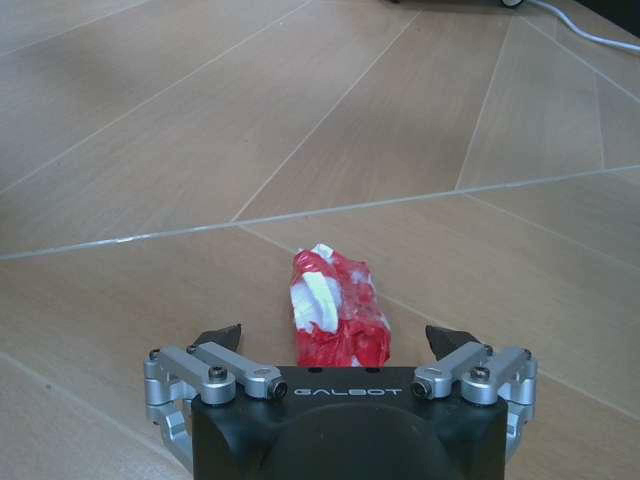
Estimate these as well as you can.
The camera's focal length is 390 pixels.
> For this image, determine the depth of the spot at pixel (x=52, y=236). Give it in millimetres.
244
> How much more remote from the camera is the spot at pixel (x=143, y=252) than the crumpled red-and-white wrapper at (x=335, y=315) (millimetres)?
44
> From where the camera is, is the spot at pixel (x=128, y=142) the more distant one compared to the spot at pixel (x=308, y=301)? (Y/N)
Y.
